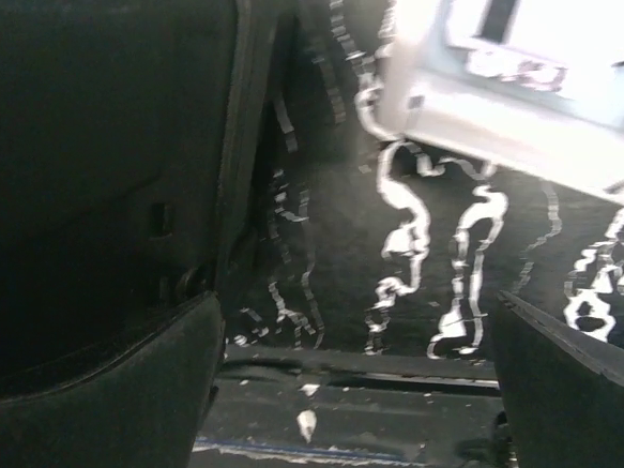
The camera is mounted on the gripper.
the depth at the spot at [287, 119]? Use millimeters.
238 mm
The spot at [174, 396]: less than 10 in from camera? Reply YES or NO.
YES
